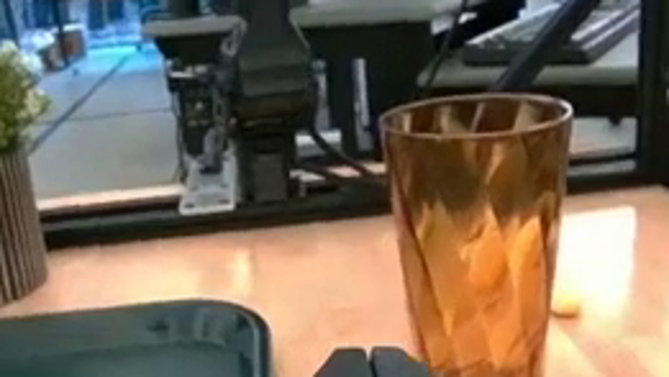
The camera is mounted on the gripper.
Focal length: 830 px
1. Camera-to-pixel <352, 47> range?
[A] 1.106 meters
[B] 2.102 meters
A
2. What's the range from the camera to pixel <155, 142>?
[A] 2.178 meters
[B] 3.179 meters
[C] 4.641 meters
C
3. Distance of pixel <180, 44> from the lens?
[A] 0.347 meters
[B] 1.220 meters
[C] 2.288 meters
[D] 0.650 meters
B
